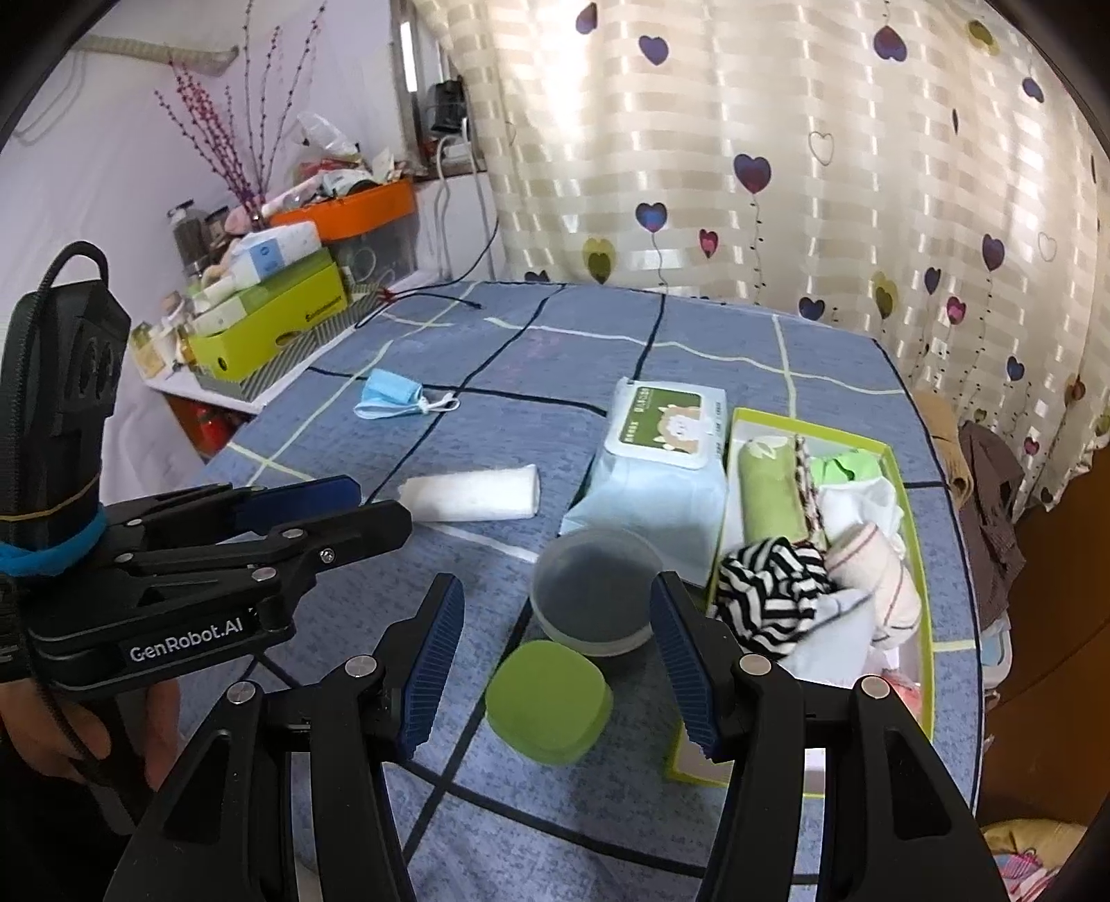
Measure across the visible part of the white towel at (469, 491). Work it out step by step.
True span ≈ 3.7 cm
Endpoints: (467, 471), (472, 521)
Span in the image = sqrt((472 - 467)^2 + (521 - 471)^2) = 50 px
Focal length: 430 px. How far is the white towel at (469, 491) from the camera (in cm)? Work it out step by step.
Distance = focal length * true span / span in the image = 430 * 3.7 / 50 = 31.8 cm
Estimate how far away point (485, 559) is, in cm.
28.4
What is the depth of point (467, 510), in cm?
29.8
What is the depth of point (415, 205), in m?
0.712
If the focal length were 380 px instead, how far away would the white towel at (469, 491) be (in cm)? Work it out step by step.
Distance = focal length * true span / span in the image = 380 * 3.7 / 50 = 28.1 cm
